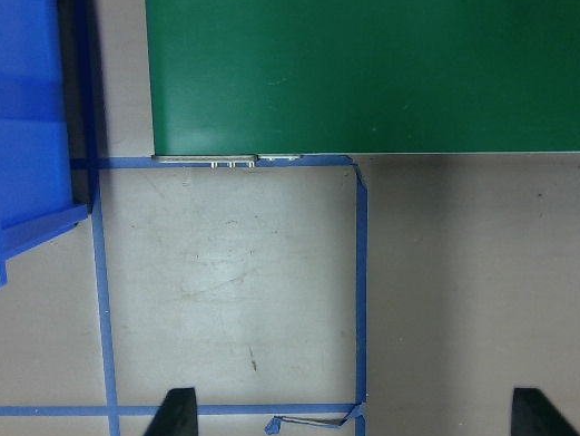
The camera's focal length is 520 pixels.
- Quick one: depth of point (130, 424) (centimeters)?
- 51.5 centimetres.
- What's the range from the camera to point (290, 38) (centimeters)?
- 37.5 centimetres.
- Any idea how far point (37, 283) is from point (130, 424) (centimeters)?
- 16.2 centimetres.
